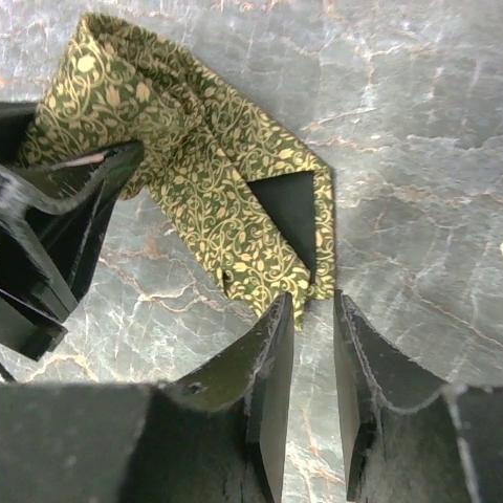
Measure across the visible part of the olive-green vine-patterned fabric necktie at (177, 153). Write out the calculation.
Actual size ≈ 13.0 cm
Opposite edges: (55, 75), (334, 255)
Size in the image = √((334 - 55)² + (255 - 75)²) = 332 px
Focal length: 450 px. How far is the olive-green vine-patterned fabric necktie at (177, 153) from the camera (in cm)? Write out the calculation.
Distance from the camera = focal length · actual size / size in the image = 450 · 13.0 / 332 = 17.6 cm
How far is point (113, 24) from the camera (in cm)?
19.4
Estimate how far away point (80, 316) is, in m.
0.27
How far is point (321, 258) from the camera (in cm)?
20.1
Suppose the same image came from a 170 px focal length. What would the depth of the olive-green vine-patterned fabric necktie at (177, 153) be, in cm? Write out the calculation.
Distance from the camera = focal length · actual size / size in the image = 170 · 13.0 / 332 = 6.7 cm
